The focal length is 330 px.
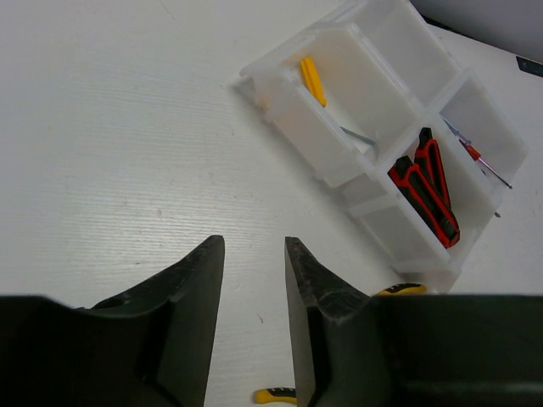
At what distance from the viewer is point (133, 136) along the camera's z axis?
333mm

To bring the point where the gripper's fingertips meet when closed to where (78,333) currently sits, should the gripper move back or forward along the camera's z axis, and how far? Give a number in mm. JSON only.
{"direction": "back", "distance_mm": 104}

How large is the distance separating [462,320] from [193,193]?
0.32 meters

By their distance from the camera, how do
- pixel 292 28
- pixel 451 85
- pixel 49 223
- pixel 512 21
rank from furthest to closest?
pixel 512 21, pixel 292 28, pixel 451 85, pixel 49 223

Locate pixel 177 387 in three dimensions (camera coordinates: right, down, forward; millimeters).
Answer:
(-22, 45, 83)

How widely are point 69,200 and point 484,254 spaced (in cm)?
52.8

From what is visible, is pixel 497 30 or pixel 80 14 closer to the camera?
pixel 80 14

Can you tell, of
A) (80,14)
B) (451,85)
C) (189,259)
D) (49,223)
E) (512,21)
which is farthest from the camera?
(512,21)

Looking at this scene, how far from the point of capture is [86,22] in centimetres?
34.5

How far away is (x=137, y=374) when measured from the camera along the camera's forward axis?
0.205 ft

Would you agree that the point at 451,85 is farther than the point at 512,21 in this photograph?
No

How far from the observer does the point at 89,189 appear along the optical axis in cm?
30.6

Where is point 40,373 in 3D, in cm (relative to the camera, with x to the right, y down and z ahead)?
(-2.7, 2.0, 3.9)

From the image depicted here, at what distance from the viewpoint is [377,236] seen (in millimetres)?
402

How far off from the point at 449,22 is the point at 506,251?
0.42 meters

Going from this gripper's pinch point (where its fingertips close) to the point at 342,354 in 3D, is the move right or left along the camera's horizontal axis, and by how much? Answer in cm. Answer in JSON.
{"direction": "right", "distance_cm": 1.7}

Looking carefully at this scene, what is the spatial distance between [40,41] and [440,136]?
0.43m

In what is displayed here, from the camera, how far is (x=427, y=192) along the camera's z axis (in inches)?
14.44

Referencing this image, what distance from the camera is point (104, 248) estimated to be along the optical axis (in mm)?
298

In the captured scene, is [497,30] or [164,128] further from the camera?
[497,30]

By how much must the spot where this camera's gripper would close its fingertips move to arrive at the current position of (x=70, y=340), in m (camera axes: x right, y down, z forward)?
(-0.021, 0.001, -0.105)

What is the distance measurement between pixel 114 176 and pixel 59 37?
0.509 feet

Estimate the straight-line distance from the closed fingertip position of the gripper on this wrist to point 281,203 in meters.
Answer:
0.23

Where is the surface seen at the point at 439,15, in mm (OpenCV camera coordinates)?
(310, -341, 588)

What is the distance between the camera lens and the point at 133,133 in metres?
0.33

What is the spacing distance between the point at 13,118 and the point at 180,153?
149 mm

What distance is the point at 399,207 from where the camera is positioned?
334 millimetres
